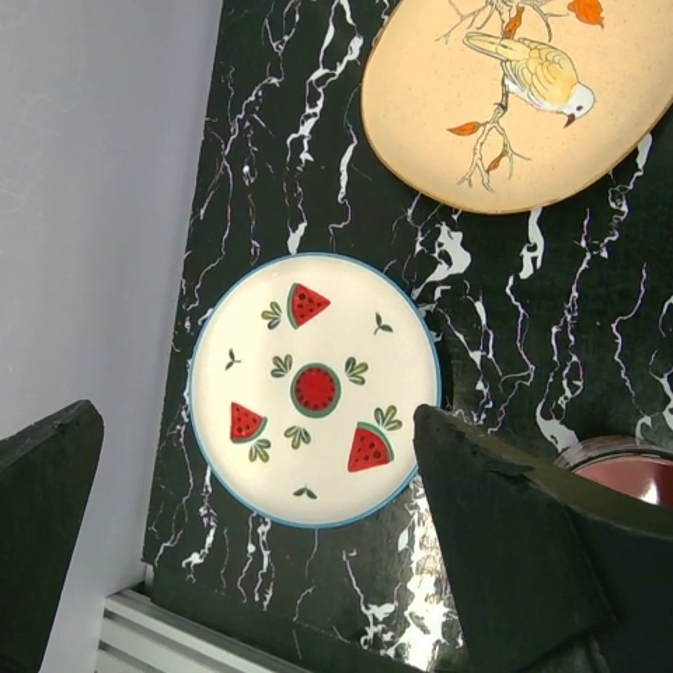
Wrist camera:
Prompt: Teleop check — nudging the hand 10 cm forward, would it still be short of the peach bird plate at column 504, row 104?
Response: Yes.

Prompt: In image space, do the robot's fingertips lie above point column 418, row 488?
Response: Yes.

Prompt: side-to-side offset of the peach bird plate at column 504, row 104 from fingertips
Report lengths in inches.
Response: Right by 6.5 in.

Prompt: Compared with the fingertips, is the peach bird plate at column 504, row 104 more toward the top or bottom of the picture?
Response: Top.

